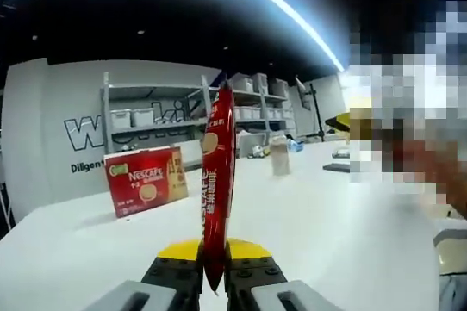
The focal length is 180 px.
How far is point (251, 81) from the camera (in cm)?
348.0
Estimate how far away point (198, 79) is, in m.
3.40
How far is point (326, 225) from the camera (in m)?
0.25
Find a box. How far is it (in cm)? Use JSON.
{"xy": [146, 181], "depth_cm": 49.8}
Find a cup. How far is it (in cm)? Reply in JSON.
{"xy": [279, 155], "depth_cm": 69.2}
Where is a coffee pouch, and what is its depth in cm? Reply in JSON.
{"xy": [217, 189], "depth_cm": 10.0}
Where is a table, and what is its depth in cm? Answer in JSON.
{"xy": [320, 232], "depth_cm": 24.0}
